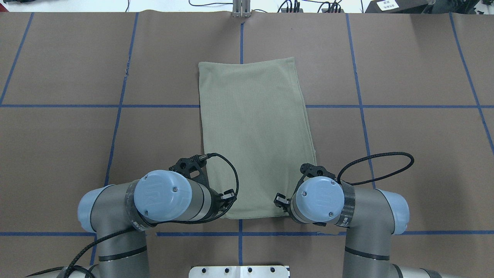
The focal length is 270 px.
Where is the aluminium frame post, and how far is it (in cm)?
(241, 8), 99.1 cm
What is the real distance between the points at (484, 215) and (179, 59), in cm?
108.0
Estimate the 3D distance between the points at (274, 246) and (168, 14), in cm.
90.7
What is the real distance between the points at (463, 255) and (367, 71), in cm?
62.0
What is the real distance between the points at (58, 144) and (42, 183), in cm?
12.3
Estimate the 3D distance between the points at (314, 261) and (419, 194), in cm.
37.4
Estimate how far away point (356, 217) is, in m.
0.473
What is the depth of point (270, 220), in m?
0.768
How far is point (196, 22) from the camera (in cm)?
102.6
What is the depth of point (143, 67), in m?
0.943
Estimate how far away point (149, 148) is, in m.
0.849
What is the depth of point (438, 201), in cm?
79.5
